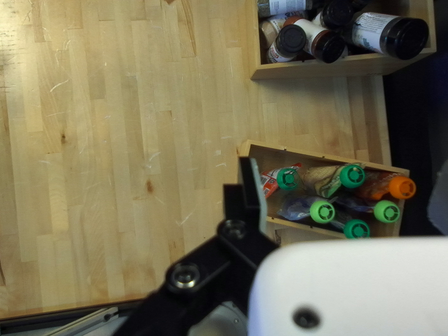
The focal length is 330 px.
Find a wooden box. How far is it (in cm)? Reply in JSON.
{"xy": [275, 156], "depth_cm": 60.3}
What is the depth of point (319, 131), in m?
0.618
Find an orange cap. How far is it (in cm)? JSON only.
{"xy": [402, 186], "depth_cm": 45.0}
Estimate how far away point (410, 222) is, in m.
0.756
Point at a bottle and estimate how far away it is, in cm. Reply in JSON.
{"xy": [392, 35], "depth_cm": 45.4}
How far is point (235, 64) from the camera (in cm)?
60.7
